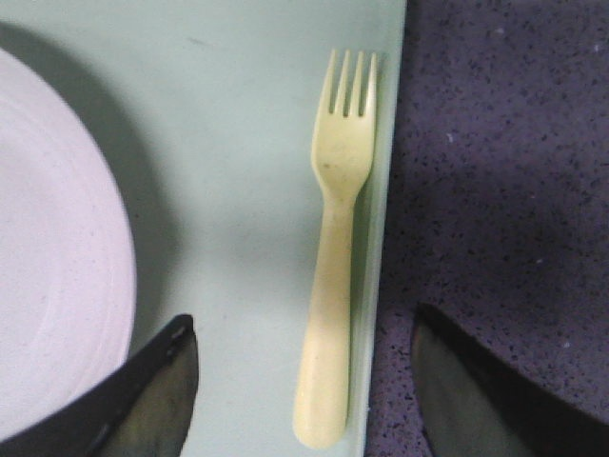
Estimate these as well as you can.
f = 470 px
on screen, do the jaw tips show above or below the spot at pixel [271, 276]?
below

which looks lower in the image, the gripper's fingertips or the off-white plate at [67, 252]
the gripper's fingertips

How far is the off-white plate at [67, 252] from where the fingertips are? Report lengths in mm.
131 millimetres

